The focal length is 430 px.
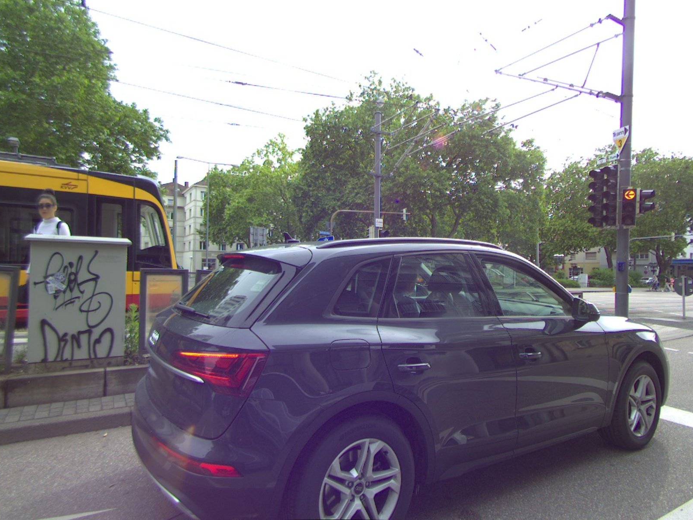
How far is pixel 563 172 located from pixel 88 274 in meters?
79.5

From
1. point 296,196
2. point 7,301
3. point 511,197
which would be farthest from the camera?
point 296,196

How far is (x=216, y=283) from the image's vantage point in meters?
3.10

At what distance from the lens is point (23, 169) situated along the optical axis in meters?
8.51

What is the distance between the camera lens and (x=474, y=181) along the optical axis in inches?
1497

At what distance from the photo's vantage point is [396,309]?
3625 mm

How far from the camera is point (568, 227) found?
7282cm

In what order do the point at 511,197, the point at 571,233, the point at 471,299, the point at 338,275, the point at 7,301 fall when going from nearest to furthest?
1. the point at 338,275
2. the point at 471,299
3. the point at 7,301
4. the point at 511,197
5. the point at 571,233

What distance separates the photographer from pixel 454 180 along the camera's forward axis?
3691 centimetres

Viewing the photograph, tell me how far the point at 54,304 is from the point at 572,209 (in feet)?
273

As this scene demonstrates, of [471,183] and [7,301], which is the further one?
[471,183]

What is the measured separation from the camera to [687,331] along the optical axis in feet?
32.5

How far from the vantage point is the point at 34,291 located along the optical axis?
3.89 meters

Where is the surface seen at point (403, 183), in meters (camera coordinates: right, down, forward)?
(4.78, -6.22, 36.28)

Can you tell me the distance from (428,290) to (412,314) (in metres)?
0.34

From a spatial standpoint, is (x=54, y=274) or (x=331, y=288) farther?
(x=54, y=274)

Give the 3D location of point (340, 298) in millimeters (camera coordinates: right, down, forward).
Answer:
(-33, 205, 2354)

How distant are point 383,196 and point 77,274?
3544 centimetres

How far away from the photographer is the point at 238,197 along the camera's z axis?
173 ft

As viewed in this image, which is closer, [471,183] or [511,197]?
[471,183]

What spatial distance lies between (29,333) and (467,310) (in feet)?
12.6

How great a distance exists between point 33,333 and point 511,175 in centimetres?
4620

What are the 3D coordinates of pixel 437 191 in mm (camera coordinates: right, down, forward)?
(7573, -5446, 35708)
